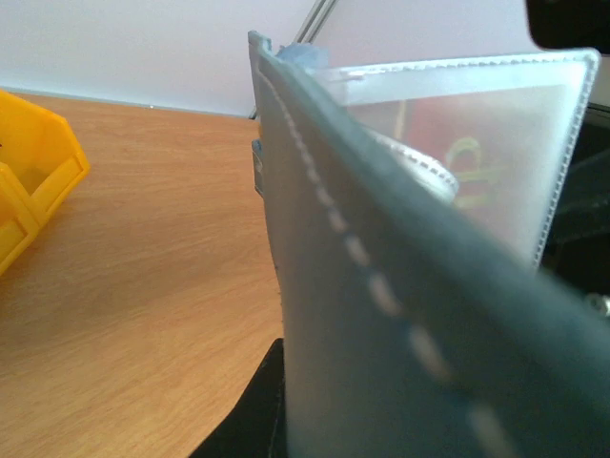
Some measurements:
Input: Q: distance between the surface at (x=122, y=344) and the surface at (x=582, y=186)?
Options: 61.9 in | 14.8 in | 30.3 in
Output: 14.8 in
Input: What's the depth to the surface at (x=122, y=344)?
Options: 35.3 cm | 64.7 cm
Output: 35.3 cm
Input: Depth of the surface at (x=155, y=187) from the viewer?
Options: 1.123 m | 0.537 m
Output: 0.537 m
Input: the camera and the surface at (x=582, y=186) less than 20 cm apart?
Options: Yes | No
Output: Yes
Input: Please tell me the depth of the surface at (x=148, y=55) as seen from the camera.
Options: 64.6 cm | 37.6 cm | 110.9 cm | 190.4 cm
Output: 64.6 cm
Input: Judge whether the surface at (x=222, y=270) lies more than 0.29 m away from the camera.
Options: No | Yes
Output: Yes
